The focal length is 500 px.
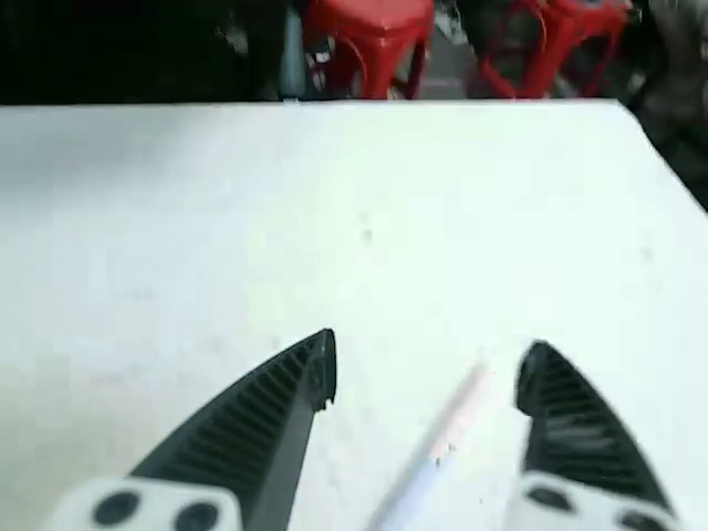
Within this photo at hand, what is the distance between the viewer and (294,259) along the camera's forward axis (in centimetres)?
37.9

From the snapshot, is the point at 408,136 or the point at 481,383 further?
the point at 408,136

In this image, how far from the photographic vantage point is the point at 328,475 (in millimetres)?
302

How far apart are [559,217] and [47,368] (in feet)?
1.369

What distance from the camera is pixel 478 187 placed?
0.463m

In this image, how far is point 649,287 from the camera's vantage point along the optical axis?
0.435 meters

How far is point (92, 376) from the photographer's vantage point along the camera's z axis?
1.004 ft

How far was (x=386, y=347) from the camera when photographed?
1.157ft

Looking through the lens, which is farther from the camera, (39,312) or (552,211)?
(552,211)

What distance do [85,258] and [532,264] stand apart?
345 millimetres

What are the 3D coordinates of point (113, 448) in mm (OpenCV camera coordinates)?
(-143, 104, 286)

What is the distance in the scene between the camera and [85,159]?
39.8cm

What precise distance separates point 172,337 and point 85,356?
51 mm

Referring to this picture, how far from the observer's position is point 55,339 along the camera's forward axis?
0.315 meters

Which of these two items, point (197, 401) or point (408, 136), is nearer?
point (197, 401)

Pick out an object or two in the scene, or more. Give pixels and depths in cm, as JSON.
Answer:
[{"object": "pale pen", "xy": [438, 454], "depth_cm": 31.9}]

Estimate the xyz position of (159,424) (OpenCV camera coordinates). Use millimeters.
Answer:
(-122, 94, 298)

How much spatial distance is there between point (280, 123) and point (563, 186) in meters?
0.277
